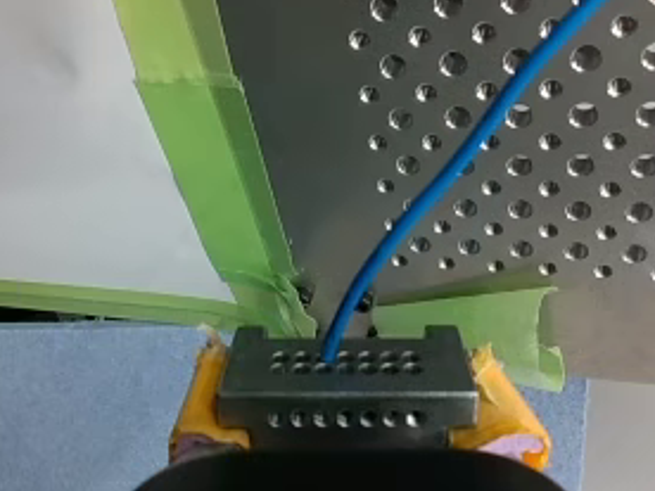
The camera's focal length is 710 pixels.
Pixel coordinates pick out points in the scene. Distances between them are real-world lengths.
Now find how far the point at (293,264) is from the point at (380,131).
About 9 centimeters
The point at (428,390) nearer to the lens than the point at (601,333)? (Y/N)
Y
The point at (485,368) — depth?
About 12 centimeters
